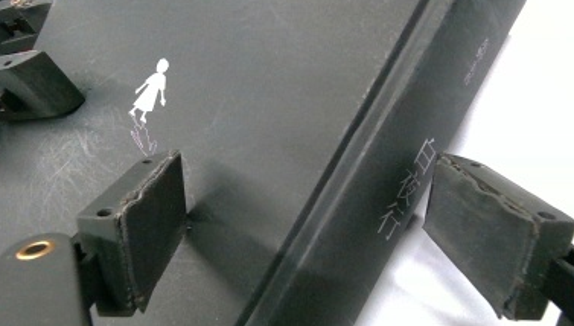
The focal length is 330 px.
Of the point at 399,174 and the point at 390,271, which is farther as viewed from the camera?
the point at 390,271

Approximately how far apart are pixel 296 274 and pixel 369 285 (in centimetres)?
3.5

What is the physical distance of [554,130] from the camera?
0.358 ft

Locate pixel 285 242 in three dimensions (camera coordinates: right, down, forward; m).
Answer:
(0.000, 0.021, 0.086)

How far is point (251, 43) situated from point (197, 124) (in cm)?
3.2

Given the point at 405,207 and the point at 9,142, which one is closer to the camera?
the point at 405,207

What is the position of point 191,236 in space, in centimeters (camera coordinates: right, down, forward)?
(-2.6, 2.0, 8.7)

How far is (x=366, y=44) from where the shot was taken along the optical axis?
9.2 centimetres

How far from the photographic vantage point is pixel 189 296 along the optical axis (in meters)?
0.083

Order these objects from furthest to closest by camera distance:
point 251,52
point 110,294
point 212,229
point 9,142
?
point 9,142 > point 251,52 > point 212,229 > point 110,294

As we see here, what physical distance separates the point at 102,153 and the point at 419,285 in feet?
0.387

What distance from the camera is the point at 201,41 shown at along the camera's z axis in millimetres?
114

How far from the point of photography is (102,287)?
0.062 m

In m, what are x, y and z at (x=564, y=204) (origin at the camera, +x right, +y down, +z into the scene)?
(0.081, 0.012, 0.098)

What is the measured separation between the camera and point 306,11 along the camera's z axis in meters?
0.102

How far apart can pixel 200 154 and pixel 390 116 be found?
0.189 feet

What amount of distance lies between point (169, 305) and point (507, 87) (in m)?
0.137

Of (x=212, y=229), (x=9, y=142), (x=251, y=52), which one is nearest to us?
(x=212, y=229)

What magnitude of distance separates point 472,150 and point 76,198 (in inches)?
5.70

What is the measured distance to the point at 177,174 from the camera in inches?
3.25

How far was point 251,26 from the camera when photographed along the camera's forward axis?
10.8 centimetres

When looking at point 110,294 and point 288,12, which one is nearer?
point 110,294

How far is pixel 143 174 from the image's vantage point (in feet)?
0.243
